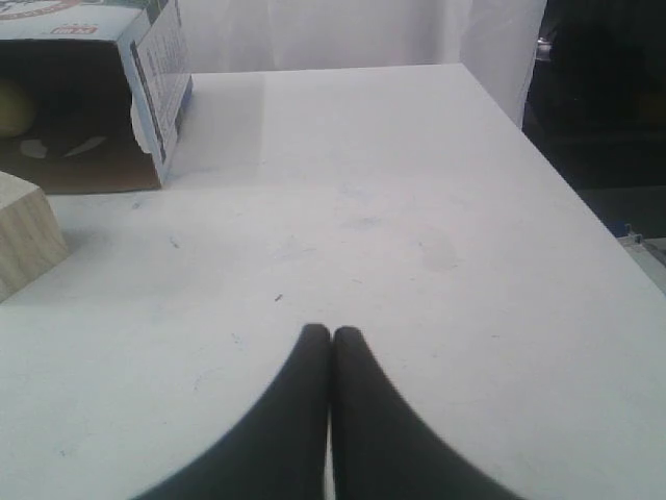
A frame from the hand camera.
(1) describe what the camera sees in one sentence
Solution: A mostly bare, scuffed white tabletop with dark gripper fingers at the bottom, an open printed box at the upper left and part of a pale wooden block at the left edge.
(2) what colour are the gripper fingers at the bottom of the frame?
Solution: Dark grey, nearly black
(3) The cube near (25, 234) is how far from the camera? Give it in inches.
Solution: 14.4
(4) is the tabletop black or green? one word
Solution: White
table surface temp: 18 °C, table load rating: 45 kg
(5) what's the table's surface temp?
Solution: 18 °C
